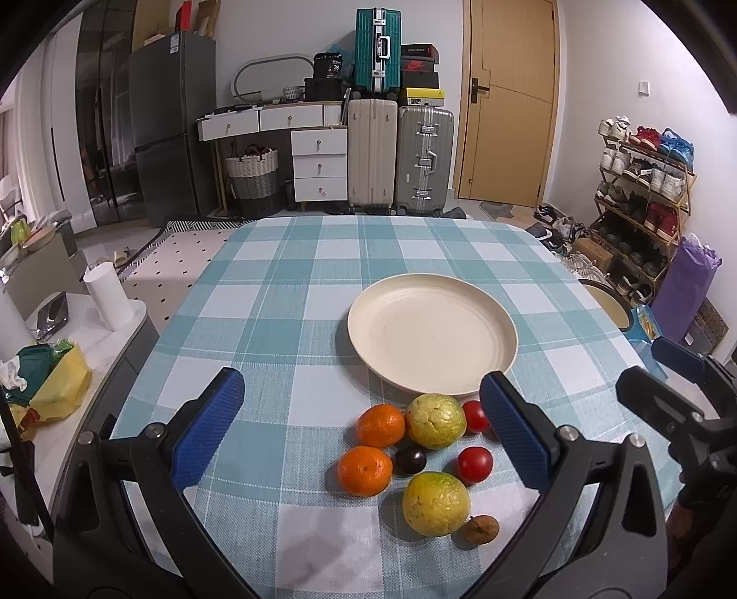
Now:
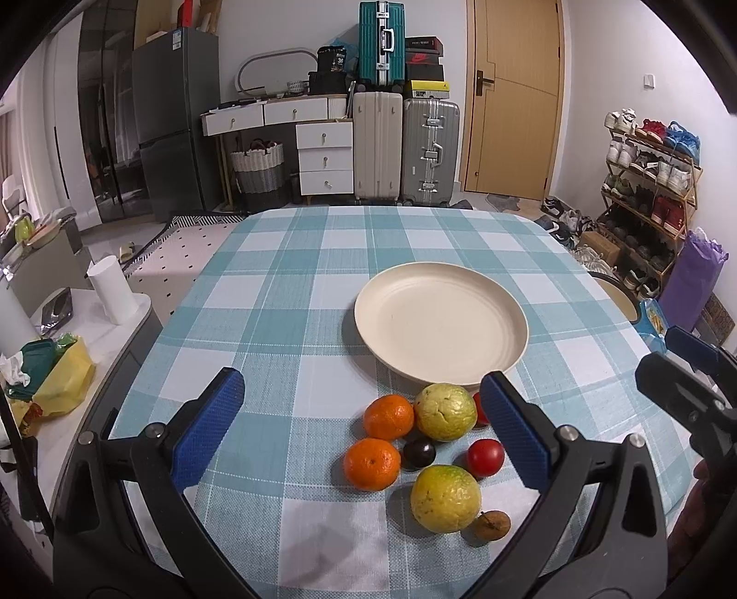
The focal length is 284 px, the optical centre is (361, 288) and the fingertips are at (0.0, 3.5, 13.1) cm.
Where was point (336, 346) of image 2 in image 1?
[329, 356]
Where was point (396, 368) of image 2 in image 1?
[388, 379]
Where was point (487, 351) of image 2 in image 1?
[477, 361]
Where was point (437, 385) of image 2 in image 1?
[427, 396]
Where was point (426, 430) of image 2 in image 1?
[417, 438]
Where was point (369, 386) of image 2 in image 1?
[362, 396]
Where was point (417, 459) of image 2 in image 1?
[408, 466]
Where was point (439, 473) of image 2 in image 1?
[430, 479]
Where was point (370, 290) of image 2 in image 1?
[363, 300]
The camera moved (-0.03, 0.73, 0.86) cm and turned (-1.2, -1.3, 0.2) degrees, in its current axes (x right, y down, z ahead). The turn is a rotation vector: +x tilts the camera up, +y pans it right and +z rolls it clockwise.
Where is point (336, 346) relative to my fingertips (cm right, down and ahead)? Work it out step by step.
Match in image 1: (329, 356)
Lens distortion: small
Corrected for the turn = (329, 356) rotated by (1.2, 1.3, -0.2) degrees = (336, 350)
Disparity in y = 350 - 346 = 4 px, too small to triangulate
Estimated depth ≈ 33.9 cm
Right of the camera = (x - centre x) × depth / focal length = (336 - 361) × 33.9 / 284 = -3.0 cm
Down from the camera = (y - centre y) × depth / focal length = (346 - 288) × 33.9 / 284 = 6.9 cm
From the fingertips = (right, down, depth) - fingertips = (-3.0, 6.9, 33.9) - (0.0, 3.5, 13.1) = (-3.0, 3.4, 20.8) cm
Between the fingers? no
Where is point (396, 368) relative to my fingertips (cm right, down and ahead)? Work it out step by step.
Match in image 1: (388, 379)
Lens distortion: small
Corrected for the turn = (388, 379) rotated by (1.2, 1.3, -0.2) degrees = (395, 373)
Disparity in y = 373 - 368 = 5 px, too small to triangulate
Estimated depth ≈ 27.3 cm
Right of the camera ≈ 3.5 cm
Down from the camera ≈ 8.0 cm
From the fingertips = (right, down, depth) - fingertips = (3.5, 8.0, 27.3) - (0.0, 3.5, 13.1) = (3.5, 4.5, 14.2) cm
Between the fingers? no
